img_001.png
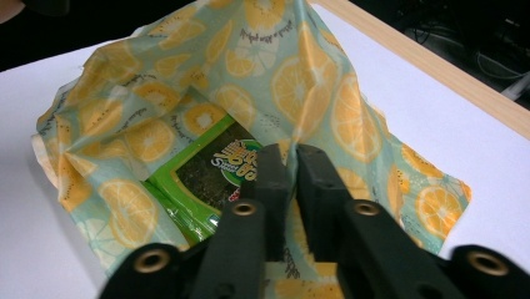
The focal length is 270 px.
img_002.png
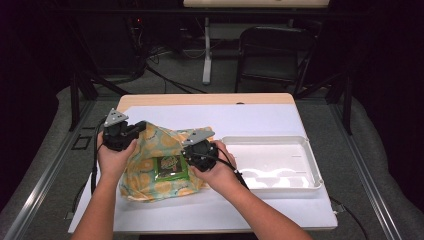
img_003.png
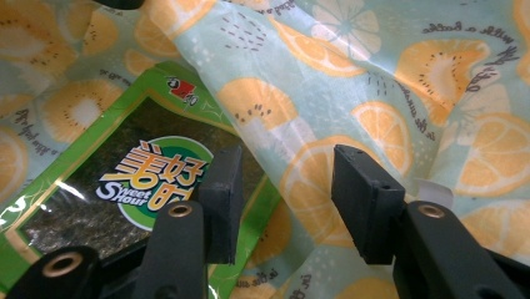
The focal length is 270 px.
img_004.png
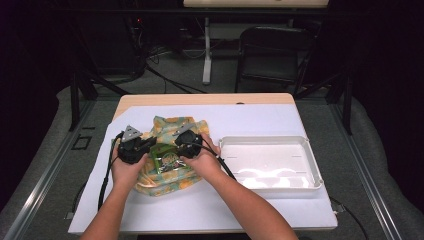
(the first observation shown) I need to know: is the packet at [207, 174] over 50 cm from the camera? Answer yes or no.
No.
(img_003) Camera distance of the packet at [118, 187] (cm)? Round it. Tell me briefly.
It's about 13 cm away.
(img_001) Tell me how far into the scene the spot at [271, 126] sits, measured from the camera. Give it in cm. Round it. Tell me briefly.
23 cm or so.
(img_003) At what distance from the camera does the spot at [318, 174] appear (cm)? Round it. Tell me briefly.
Around 10 cm.
